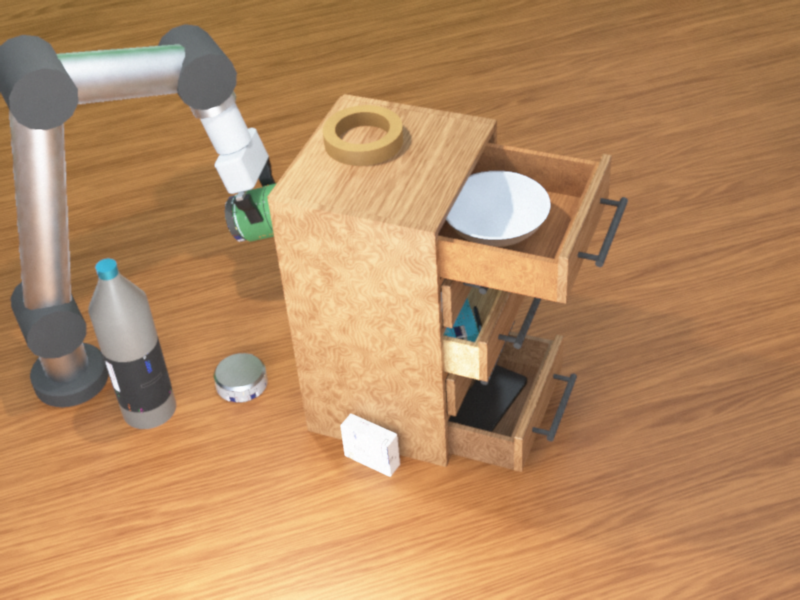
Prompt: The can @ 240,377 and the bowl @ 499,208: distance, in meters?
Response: 0.54

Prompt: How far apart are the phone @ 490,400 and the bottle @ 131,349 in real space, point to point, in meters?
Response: 0.56

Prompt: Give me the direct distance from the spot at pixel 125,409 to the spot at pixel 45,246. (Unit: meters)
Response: 0.29

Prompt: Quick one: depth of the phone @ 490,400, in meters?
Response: 1.88

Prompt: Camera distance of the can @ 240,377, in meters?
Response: 1.93

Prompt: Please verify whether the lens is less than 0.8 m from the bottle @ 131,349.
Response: Nope.

